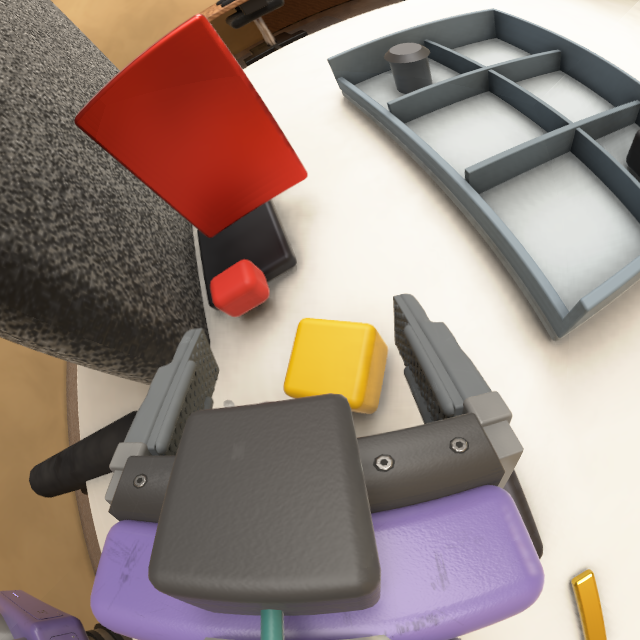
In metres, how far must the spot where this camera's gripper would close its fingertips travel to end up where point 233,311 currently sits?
0.098

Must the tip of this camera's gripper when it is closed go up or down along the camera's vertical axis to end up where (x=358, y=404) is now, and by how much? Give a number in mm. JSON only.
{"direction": "down", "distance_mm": 37}

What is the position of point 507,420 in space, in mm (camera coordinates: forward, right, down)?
(77, 54, 29)

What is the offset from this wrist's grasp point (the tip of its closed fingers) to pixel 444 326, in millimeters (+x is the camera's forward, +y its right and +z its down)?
(-38, 59, -5)

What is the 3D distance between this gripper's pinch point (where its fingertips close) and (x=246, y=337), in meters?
0.119

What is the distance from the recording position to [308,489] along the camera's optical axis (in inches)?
1.54

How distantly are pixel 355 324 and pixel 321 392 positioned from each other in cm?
4.3

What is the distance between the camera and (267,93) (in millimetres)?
422

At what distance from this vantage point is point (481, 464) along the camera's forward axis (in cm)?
5.8

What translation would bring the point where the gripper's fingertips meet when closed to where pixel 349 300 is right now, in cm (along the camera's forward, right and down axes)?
(8.3, 3.2, -2.2)

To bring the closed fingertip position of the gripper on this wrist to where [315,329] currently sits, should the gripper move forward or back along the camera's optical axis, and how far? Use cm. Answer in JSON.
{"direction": "forward", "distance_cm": 2.8}

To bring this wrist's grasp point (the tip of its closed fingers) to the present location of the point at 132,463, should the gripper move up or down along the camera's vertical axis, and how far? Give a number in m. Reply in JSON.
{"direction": "down", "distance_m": 0.032}

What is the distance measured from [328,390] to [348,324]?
0.128 ft

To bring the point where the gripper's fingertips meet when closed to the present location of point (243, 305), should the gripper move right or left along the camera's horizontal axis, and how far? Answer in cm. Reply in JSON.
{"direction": "left", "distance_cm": 4.8}

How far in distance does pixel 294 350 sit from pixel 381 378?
0.195ft

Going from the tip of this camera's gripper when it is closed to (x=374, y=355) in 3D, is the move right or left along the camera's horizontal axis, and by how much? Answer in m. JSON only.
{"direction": "right", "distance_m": 0.040}

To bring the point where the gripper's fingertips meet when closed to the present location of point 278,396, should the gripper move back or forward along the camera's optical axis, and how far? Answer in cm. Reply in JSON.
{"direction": "forward", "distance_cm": 7.7}

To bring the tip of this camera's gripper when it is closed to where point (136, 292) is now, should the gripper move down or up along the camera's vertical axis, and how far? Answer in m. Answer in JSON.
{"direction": "up", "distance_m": 0.028}

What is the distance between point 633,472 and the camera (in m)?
0.118

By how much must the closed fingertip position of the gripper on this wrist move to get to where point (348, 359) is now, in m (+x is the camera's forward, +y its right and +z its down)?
(0.014, 0.025, 0.014)
